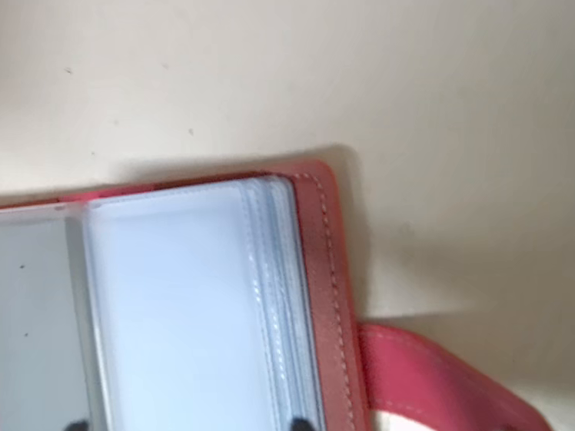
In this picture, how far from the camera is pixel (343,331) in m? Roughly is fine. Digits only.

0.14

Measure pixel (378,101) to pixel (71,52), straight line. Answer in m. Roughly is fine. Digits only.

0.10

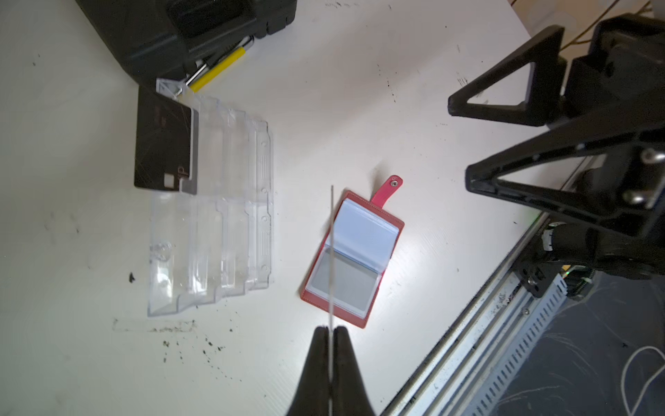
In this picture, how far from the camera is pixel (606,200) in m? Roughly is fine. Digits only.

0.12

Measure pixel (184,122) to pixel (606,200), straight line. Answer in m. Roughly is fine. Digits only.

0.33

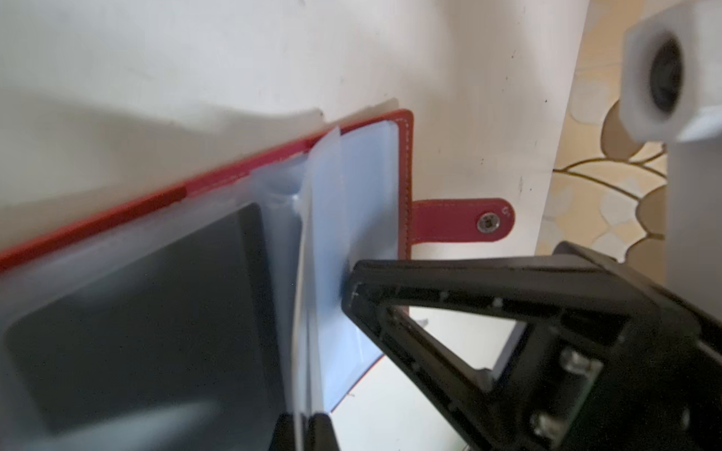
In this picture, how far from the camera is pixel (334,399) in m? Roughly is fine. Digits only.

0.15

Measure pixel (275,11) to pixel (365,121), straight line. Answer in m. Roughly is fine. Digits only.

0.05

